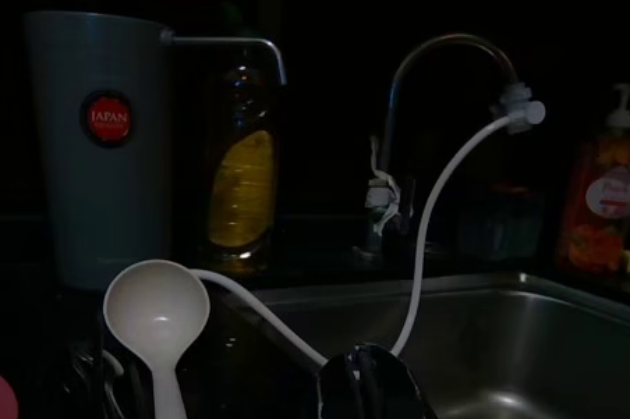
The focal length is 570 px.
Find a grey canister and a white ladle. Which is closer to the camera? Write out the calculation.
Grey canister: pixel (96, 64), depth ≈ 45.8 cm
White ladle: pixel (156, 308), depth ≈ 39.9 cm
Compare the depths: 39.9 < 45.8
Closer: white ladle
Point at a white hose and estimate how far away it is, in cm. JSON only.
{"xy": [230, 284], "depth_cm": 59.1}
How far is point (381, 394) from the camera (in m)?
0.09
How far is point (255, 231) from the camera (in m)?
0.65
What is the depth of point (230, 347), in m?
0.43
